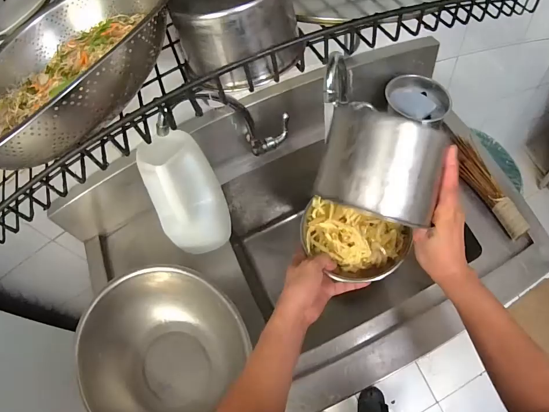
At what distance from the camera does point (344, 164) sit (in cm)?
41.1

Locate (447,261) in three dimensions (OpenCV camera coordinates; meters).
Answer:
(0.217, 0.067, 0.406)

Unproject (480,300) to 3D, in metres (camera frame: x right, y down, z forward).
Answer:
(0.258, 0.114, 0.379)

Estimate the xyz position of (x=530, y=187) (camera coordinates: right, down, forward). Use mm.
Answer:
(1268, -136, 1446)

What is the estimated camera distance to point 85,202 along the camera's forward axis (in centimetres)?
80.4

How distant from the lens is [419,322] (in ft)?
2.036

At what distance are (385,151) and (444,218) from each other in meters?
0.114

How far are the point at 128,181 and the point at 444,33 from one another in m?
0.835

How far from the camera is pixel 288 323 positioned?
1.502 feet

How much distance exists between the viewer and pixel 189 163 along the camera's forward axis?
1.928 ft

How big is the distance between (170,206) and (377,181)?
34.6 cm

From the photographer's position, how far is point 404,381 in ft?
4.043

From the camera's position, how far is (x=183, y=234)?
617 mm

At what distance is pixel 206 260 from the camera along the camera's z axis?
0.745m

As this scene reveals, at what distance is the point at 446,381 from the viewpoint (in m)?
1.186
